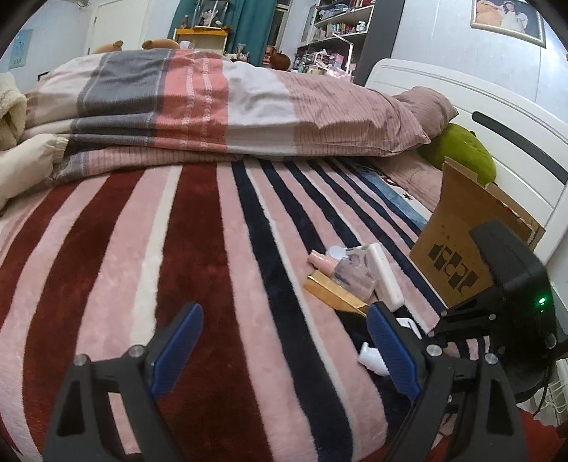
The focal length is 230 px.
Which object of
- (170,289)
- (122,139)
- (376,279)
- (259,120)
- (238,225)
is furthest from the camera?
(259,120)

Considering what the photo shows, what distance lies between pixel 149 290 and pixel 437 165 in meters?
0.913

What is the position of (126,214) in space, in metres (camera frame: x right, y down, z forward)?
(-0.220, -0.026, 0.261)

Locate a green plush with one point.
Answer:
[460,153]

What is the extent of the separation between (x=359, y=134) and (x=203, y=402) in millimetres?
638

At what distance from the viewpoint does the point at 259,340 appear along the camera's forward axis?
175 mm

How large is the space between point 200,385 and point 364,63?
5.915ft

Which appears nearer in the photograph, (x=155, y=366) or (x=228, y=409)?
(x=155, y=366)

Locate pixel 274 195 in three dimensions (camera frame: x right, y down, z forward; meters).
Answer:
(-0.017, -0.064, 0.401)

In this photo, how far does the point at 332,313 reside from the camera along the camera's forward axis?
0.218 metres

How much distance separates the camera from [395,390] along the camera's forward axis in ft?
0.501

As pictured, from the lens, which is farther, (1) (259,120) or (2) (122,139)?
(1) (259,120)

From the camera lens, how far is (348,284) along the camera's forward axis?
0.776 ft

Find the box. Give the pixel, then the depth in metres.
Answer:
[460, 231], 0.238 metres

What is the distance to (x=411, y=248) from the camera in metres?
0.357

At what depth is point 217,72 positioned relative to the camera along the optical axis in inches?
18.40

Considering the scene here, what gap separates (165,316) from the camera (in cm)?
16.7

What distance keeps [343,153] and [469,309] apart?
1.631 ft

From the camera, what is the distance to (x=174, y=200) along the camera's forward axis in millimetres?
313

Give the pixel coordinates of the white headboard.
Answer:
(508, 139)

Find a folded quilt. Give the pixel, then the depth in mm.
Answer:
(212, 102), 426 mm
